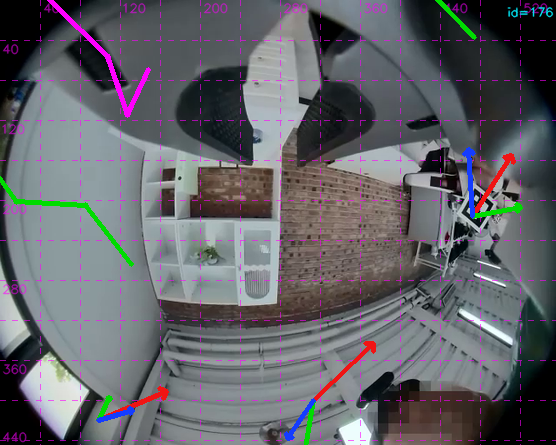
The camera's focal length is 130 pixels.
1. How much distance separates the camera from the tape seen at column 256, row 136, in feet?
About 2.0 feet
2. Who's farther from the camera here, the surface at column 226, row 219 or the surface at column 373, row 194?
The surface at column 373, row 194
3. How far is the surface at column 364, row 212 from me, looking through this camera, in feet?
About 4.8 feet
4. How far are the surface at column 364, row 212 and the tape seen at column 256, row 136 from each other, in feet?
About 4.9 feet
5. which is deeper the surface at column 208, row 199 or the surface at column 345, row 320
The surface at column 345, row 320
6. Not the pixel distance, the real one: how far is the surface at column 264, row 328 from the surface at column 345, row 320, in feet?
About 3.7 feet
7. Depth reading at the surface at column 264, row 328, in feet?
About 4.8 feet
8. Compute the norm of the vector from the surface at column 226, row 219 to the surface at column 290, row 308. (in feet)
About 4.3 feet
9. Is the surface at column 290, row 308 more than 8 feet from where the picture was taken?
No
